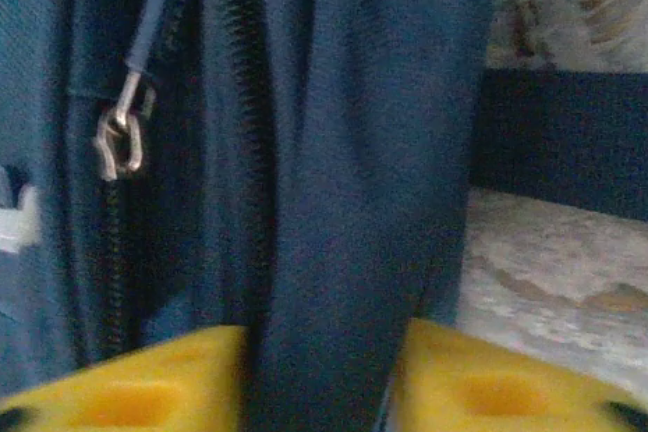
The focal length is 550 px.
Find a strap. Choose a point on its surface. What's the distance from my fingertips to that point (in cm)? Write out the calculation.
Where the fingertips would meet: pixel (316, 347), depth ≈ 9.3 cm
Strap: pixel (640, 147), depth ≈ 8.6 cm
Forward = object depth - fingertip depth = 8.6 - 9.3 = -0.7 cm
Right of the fingertips ≈ 5.2 cm
Down from the fingertips ≈ -3.5 cm
Distance = √(forward² + right² + down²) = √((-0.7)² + 5.2² + (-3.5)²) = 6.3 cm
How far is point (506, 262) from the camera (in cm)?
11.0
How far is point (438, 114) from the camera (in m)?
0.082
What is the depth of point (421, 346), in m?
0.079
